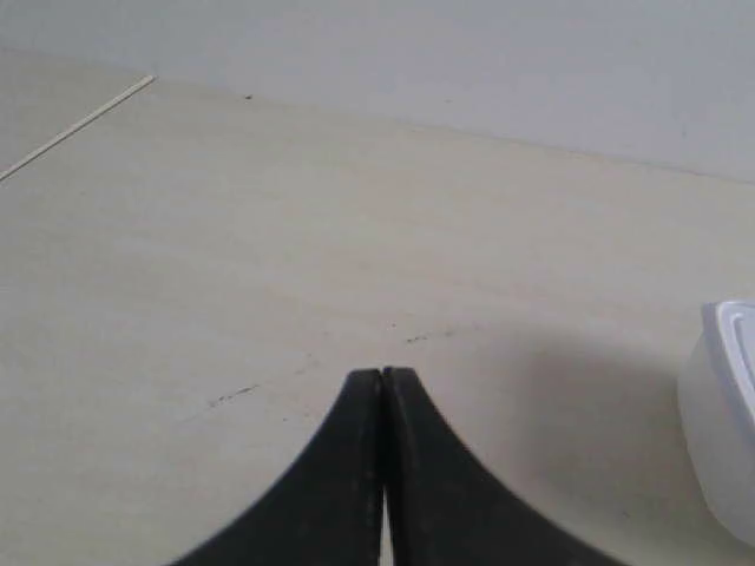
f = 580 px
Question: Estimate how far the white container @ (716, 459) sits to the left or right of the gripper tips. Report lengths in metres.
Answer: right 0.188m

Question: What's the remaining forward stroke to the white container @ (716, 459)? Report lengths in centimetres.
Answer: ~16.4cm

